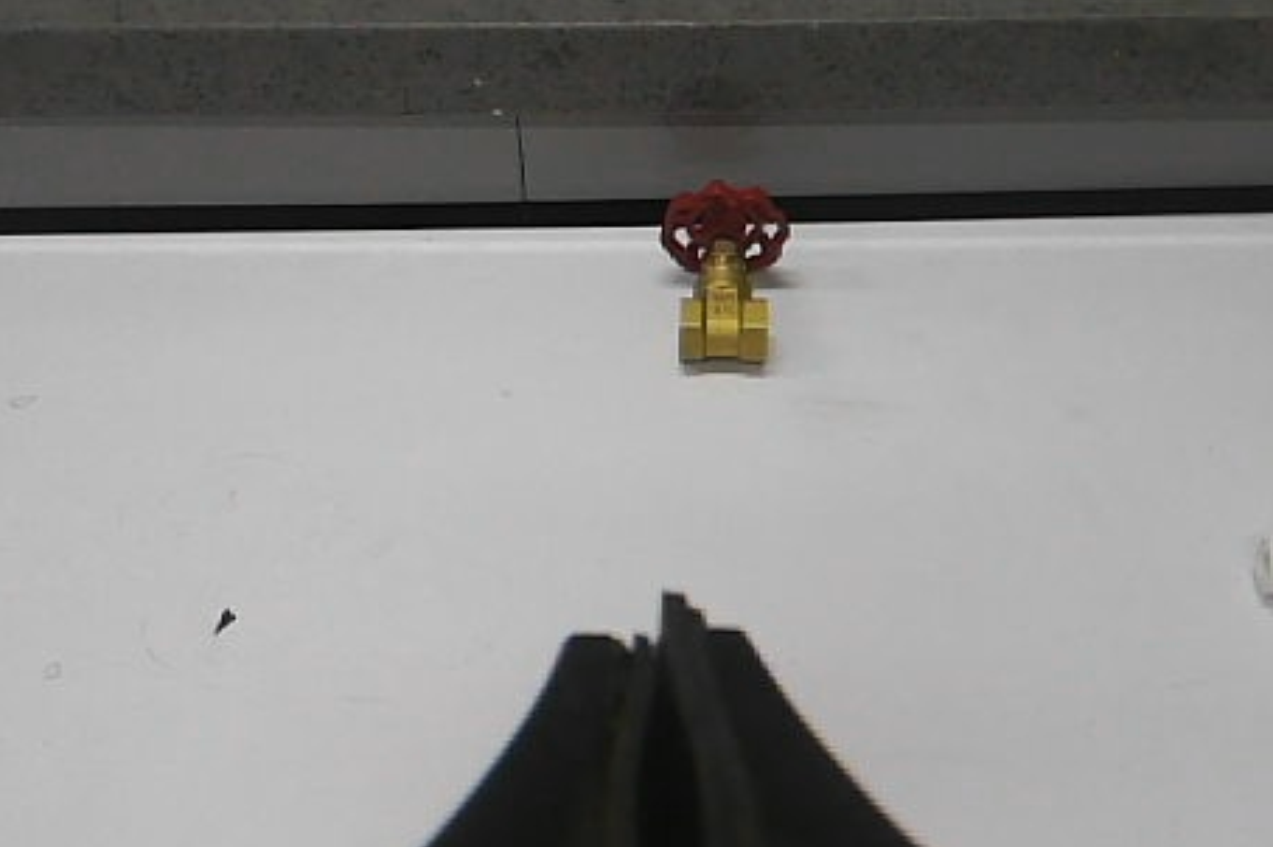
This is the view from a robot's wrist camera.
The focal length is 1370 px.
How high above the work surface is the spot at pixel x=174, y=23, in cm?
Its height is 9.8 centimetres.
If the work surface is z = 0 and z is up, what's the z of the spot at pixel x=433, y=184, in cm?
It's 1.8 centimetres up.
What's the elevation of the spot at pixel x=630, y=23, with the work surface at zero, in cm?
It's 9.5 centimetres up.
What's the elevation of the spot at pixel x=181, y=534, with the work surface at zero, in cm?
Its height is 0.0 centimetres.
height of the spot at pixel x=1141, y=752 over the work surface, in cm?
It's 0.0 centimetres up.
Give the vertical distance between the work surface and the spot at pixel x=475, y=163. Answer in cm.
Its height is 2.9 centimetres.
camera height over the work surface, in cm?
It's 33.7 centimetres up.
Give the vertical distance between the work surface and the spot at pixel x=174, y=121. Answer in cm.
Its height is 5.4 centimetres.
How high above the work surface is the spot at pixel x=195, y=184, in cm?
Its height is 2.0 centimetres.
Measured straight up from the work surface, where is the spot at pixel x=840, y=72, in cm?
Its height is 7.2 centimetres.
